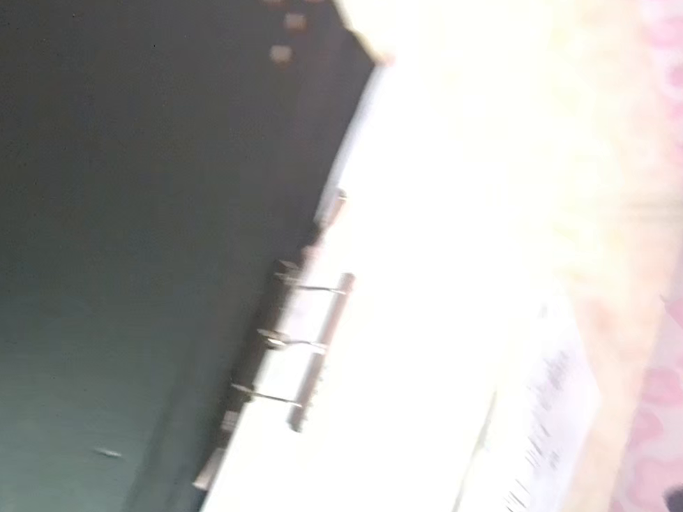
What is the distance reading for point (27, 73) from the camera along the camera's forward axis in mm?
121

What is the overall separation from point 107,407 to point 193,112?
103 mm

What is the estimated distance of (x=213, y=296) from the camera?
0.18m

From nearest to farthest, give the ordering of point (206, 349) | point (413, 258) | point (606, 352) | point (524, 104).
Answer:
1. point (206, 349)
2. point (413, 258)
3. point (524, 104)
4. point (606, 352)

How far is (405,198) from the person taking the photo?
0.904ft

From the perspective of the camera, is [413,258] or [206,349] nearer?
[206,349]

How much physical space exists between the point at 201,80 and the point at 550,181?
33.1 centimetres

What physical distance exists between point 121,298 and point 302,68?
0.12 m

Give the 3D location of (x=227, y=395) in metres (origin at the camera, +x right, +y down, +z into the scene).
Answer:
(-0.047, 0.054, 0.185)

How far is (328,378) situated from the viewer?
0.24 m

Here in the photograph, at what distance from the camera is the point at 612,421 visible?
668 millimetres

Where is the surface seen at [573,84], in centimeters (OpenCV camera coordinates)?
(16.6, -11.9, 44.5)

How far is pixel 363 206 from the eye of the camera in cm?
24.6

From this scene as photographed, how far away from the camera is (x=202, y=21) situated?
0.17 metres

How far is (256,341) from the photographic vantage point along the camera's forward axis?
7.73 inches

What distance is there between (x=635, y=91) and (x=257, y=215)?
1.612 ft

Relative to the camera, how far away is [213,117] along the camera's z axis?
0.568 feet

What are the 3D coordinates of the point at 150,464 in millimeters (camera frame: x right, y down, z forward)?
(-70, 73, 158)

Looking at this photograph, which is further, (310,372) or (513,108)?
(513,108)

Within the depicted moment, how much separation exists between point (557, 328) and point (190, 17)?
42.0 centimetres

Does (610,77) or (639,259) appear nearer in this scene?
(610,77)

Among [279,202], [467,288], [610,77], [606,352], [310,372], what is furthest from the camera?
[606,352]

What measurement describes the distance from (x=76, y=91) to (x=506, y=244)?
315mm
